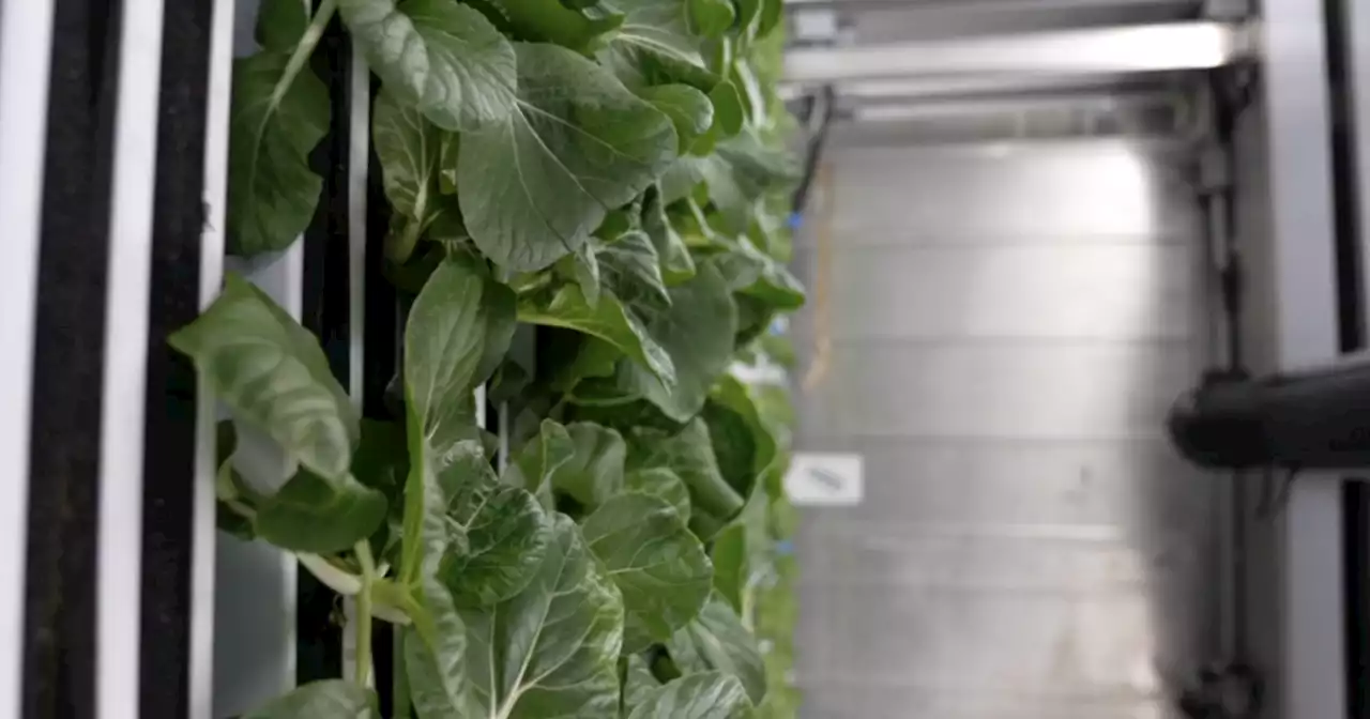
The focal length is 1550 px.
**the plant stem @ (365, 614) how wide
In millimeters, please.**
Somewhere near 7mm.

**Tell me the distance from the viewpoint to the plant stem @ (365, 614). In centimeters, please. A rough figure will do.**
74cm, roughly.

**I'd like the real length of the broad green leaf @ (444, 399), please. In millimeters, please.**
Best guess, 154mm.

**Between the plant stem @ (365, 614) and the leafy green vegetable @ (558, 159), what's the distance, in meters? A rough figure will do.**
0.24m

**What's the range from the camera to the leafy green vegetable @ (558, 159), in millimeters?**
762mm or so.

